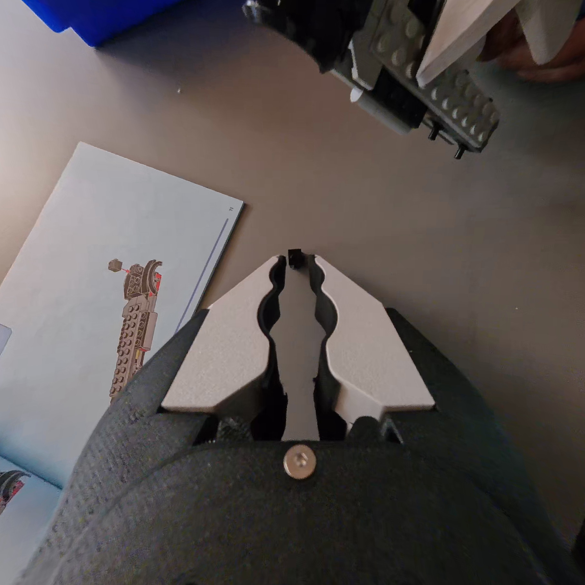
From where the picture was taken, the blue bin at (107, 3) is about 16 cm away.
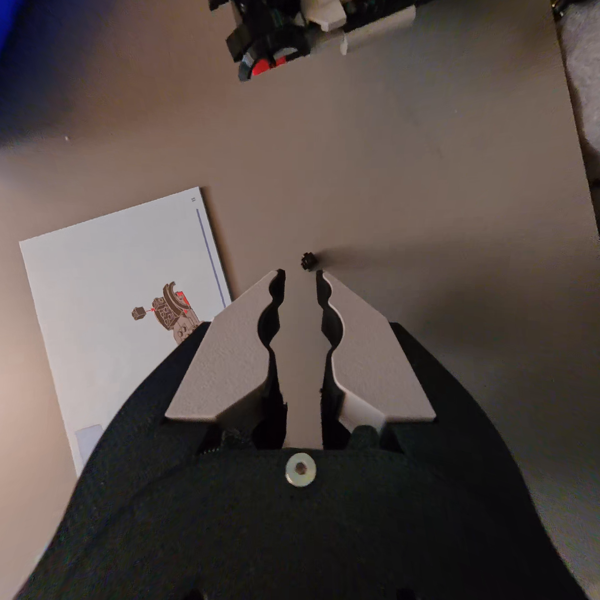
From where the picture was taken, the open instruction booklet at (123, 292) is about 17 cm away.
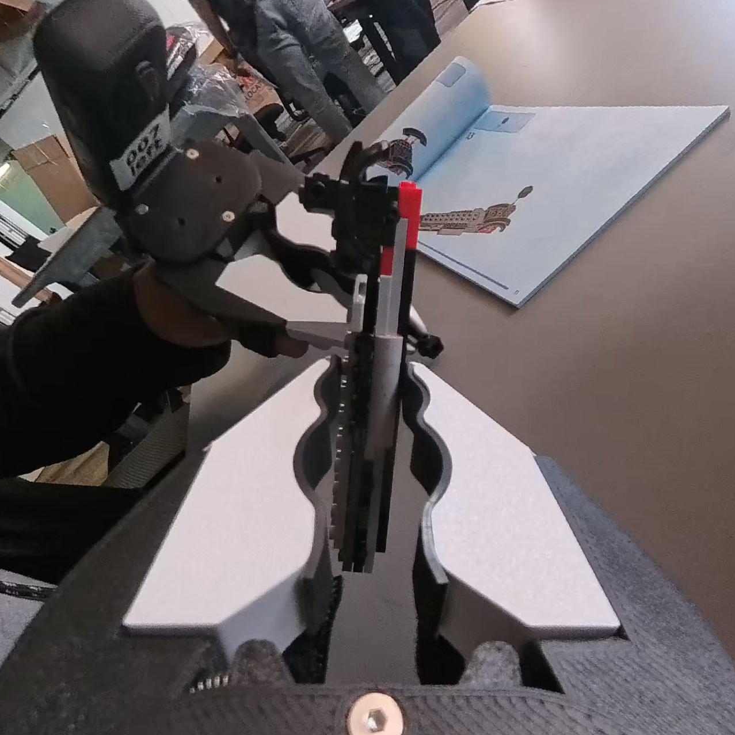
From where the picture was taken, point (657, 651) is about 6 cm away.
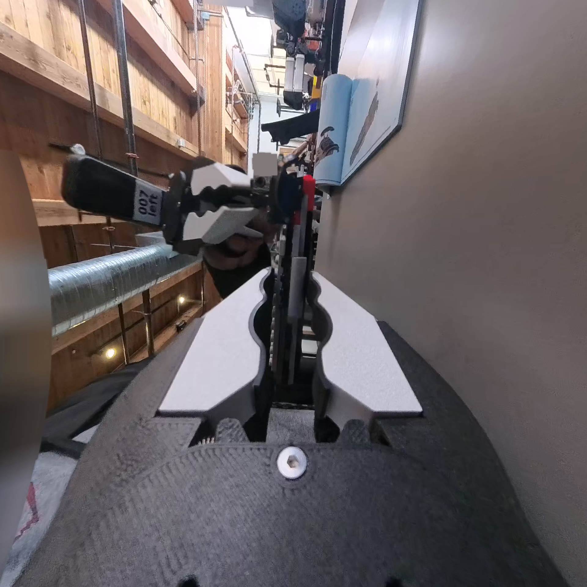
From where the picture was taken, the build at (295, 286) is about 13 cm away.
